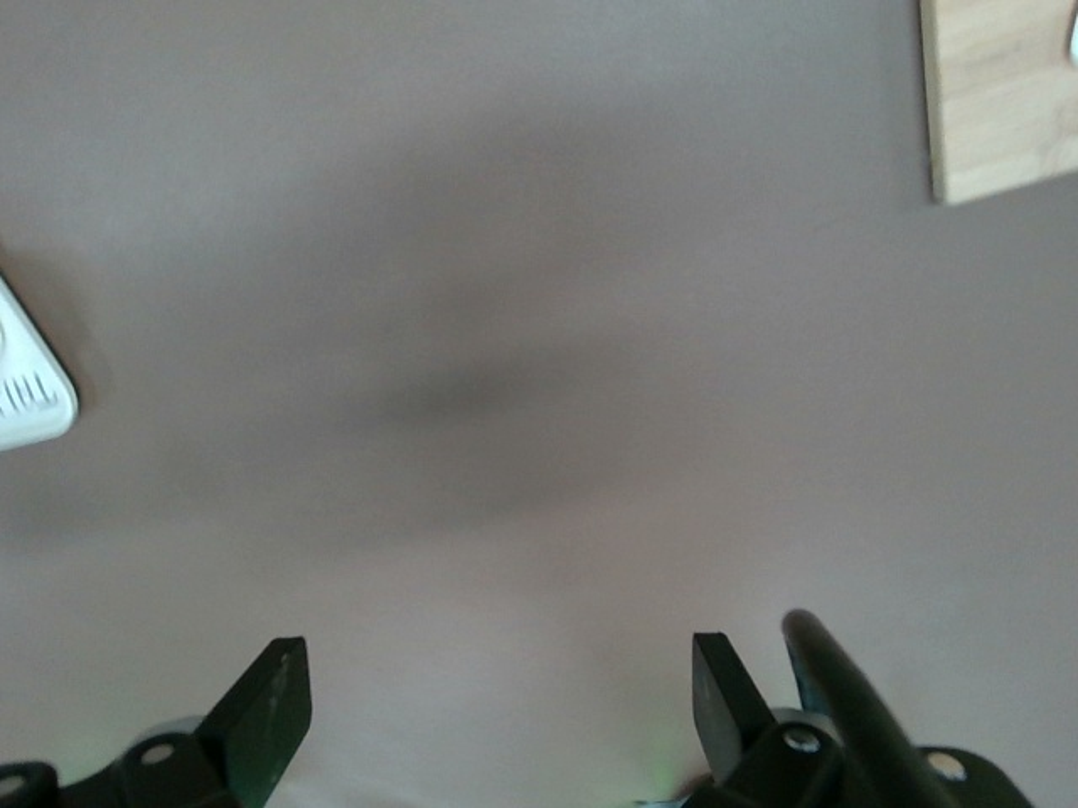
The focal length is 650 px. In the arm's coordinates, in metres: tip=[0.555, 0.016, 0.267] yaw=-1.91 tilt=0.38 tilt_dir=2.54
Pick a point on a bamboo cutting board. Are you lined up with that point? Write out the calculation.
Bamboo cutting board: at (1001, 76)
Spot straight below the gripper: (566, 299)
Gap right in the image ≈ 0.214 m
Gap up in the image ≈ 0.124 m
Image right, in the arm's axes = (cos(yaw), sin(yaw)) = (cos(-1.91), sin(-1.91)) = (-0.333, -0.943)
Image up, in the arm's axes = (-sin(yaw), cos(yaw)) = (0.943, -0.333)
Move = gap right × image right + gap up × image up = 0.214 × (-0.333, -0.943) + 0.124 × (0.943, -0.333) = (0.046, -0.243) m
Target = tip + move = (0.555, 0.016) + (0.046, -0.243) = (0.601, -0.227) m
Distance to move = √(0.046² + (-0.243)²) = 0.247 m
Lined up (within 0.02 m)? 0.247 ≥ 0.02, so no
